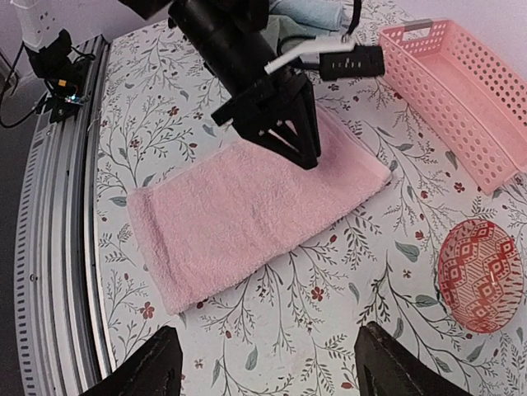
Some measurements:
[request] Need depth of the fluffy pink towel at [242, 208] from the camera. Answer in inches.
[reply] Approximately 12.5 in
[request] Operator check: the fluffy pink towel left or right of TCP?
[reply] Left
